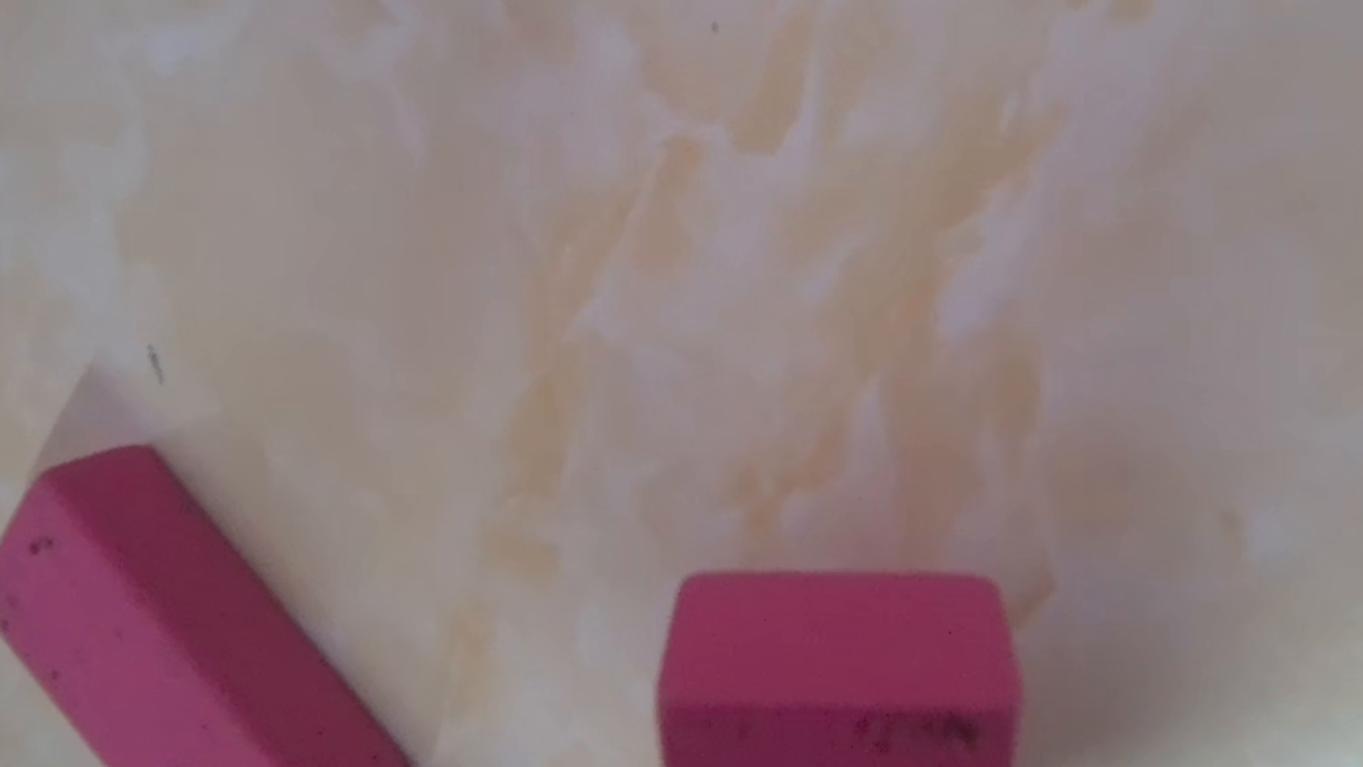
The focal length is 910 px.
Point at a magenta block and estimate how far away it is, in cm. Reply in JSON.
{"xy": [118, 592], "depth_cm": 12.2}
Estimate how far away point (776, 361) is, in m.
0.103
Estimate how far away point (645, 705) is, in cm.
11.7
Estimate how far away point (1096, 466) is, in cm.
9.4
